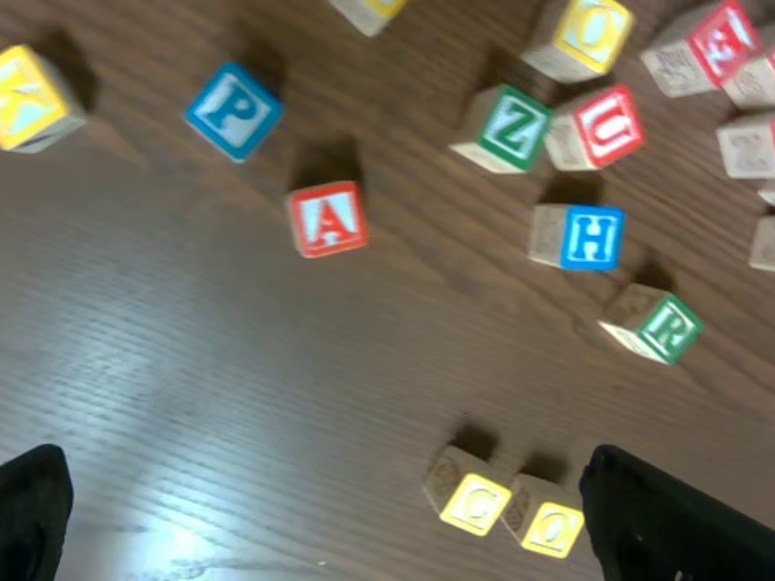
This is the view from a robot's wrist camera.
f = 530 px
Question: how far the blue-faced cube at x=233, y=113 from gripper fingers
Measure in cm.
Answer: About 17 centimetres.

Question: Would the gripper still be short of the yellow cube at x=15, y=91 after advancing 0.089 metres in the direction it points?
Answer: Yes

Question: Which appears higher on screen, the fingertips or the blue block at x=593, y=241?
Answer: In the picture, the blue block at x=593, y=241 appears higher than the fingertips.

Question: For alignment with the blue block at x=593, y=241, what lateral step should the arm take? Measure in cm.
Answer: Approximately 13 centimetres right.

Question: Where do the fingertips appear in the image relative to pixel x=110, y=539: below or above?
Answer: In the image, the fingertips are above pixel x=110, y=539.

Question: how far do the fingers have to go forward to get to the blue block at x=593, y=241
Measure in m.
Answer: Still 0.17 metres.

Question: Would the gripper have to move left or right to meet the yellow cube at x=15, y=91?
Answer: Left, as far as I can tell.

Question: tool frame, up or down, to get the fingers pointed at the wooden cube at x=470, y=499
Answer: In the gripper's frame, pointing straight at the wooden cube at x=470, y=499 requires the gripper to move down.

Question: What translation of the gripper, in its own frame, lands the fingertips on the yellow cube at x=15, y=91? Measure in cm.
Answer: Measured from the fingertips in the gripper's own frame, the yellow cube at x=15, y=91 lies 12 centimetres left, 5 centimetres up and 15 centimetres forward.

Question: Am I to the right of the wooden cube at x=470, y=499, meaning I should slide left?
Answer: No

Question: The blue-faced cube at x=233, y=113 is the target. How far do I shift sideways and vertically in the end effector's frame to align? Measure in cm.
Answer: The gripper should go 4 centimetres left and 4 centimetres up.

